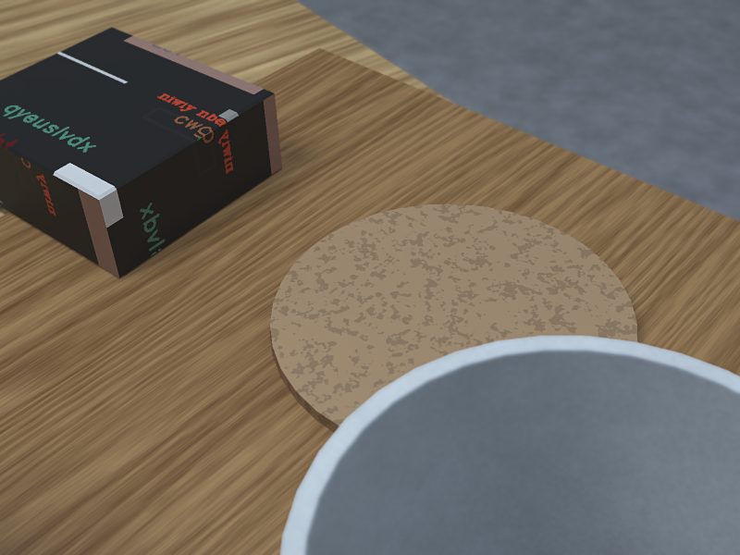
- What's the distance from my viewpoint to the box near (x=129, y=146), in millimetres?
- 285 millimetres.
- depth from camera for point (x=4, y=339)
Measure in millimetres.
- 267 millimetres.
- Let me check the distance from point (x=659, y=77) to point (x=195, y=462). Measure in millimetres.
- 1882 millimetres.
- depth from camera for point (x=260, y=181)
Measure in millimetres.
- 321 millimetres.
- closest to cam between point (x=295, y=351) and point (x=659, y=77)?
- Point (x=295, y=351).
